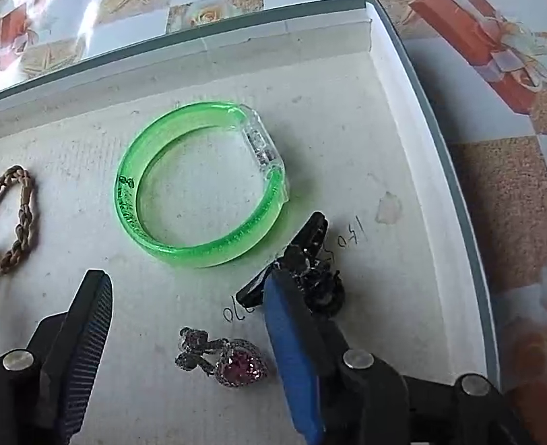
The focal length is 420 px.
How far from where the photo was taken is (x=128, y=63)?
0.611ft

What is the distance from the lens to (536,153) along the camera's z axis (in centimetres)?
16.2

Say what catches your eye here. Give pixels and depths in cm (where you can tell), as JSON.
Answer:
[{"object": "purple pendant", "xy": [227, 356], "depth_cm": 14.0}, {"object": "green bangle", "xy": [203, 181]}]

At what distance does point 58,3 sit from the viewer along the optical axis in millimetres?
278

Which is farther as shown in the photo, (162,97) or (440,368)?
(162,97)

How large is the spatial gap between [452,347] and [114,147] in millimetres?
179

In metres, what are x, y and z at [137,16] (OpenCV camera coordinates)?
(-0.088, -0.140, 0.246)

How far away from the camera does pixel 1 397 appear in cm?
6.0

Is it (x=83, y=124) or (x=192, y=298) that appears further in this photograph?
(x=83, y=124)

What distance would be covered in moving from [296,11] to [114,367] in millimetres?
175

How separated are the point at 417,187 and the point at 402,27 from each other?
0.098 m

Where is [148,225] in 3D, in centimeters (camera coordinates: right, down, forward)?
(-5.4, 0.2, 17.5)

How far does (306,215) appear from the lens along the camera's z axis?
6.56 inches

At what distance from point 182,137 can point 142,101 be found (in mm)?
39

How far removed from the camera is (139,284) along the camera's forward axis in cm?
16.5

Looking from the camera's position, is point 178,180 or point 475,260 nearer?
point 475,260

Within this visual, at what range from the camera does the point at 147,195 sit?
0.181m

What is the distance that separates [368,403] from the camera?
7.5cm
